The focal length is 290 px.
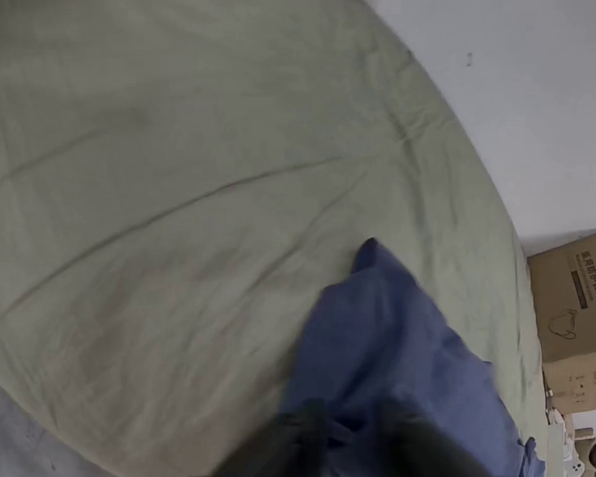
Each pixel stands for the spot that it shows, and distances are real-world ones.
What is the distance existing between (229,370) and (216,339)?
0.02m

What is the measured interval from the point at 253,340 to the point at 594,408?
1.55m

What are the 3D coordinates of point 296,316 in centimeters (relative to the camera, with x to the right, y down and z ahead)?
(-0.1, 4.3, 16.1)

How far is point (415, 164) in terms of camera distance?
38.4 cm

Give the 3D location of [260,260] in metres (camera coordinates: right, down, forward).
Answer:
(-0.021, 0.012, 0.161)

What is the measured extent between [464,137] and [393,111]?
620 mm

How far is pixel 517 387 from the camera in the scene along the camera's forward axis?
40.8 cm

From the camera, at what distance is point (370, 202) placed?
0.863ft

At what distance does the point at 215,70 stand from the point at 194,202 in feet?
0.39

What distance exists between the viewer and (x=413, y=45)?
85.8cm

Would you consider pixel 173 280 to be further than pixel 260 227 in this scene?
No

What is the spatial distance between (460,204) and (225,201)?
459 millimetres

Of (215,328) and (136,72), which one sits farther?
(136,72)

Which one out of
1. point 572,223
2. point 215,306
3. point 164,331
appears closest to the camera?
point 164,331

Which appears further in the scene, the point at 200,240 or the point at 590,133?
the point at 590,133

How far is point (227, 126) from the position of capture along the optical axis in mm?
185

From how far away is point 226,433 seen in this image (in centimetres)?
10.9

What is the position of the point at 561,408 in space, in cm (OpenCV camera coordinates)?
(112.9, 71.4, 75.6)

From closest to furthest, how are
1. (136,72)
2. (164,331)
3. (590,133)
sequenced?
(164,331) < (136,72) < (590,133)

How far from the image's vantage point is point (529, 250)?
42.73 inches

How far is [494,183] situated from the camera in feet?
3.32

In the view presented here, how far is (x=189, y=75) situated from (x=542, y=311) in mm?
1283

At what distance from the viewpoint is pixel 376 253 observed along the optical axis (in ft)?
0.69
